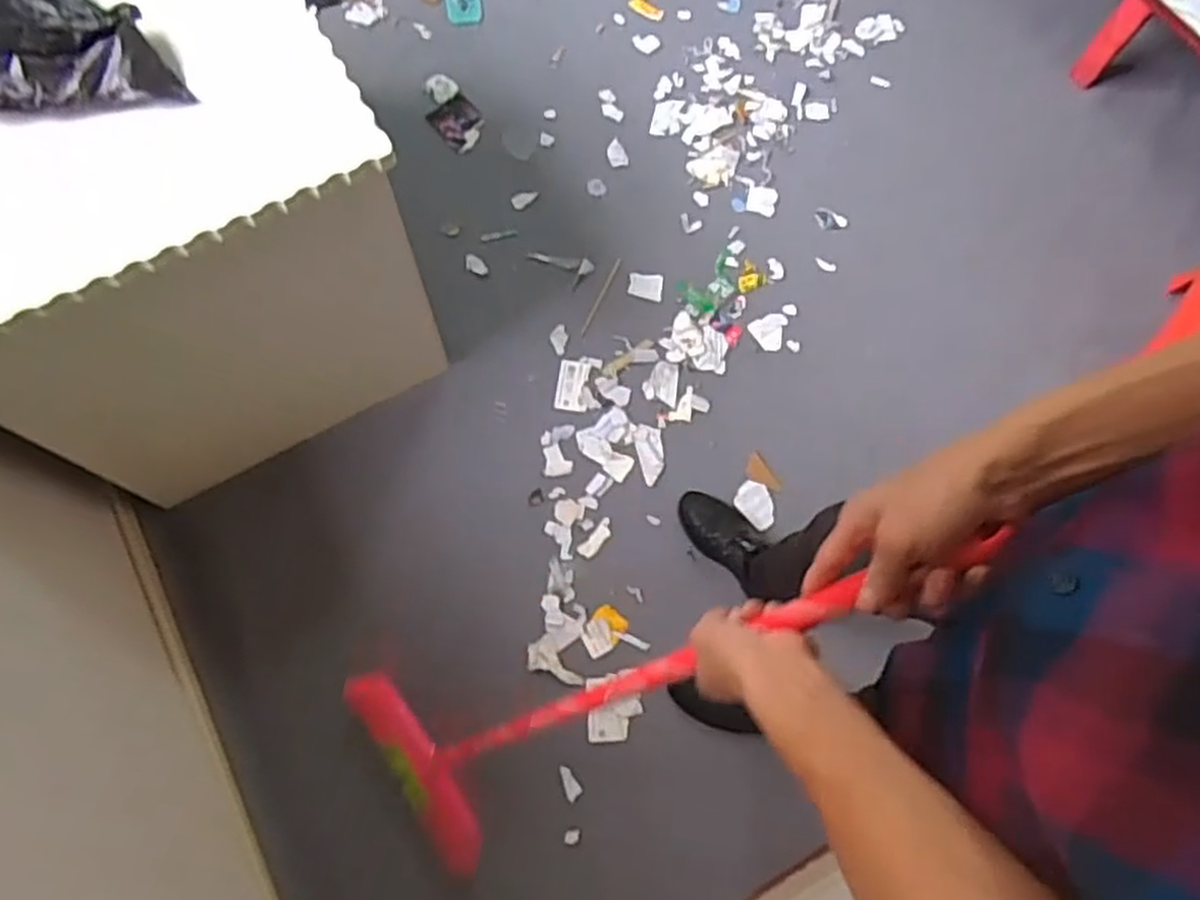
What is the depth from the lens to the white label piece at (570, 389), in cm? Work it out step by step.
Opposite edges: (572, 359), (573, 412)
Real size across the view ≈ 10.0 cm
Apparent size = √((573 − 572)² + (412 − 359)²) = 53 px
Focal length ≈ 790 px
Depth = focal length × real size / apparent size = 790 × 10.0 / 53 = 149.1 cm
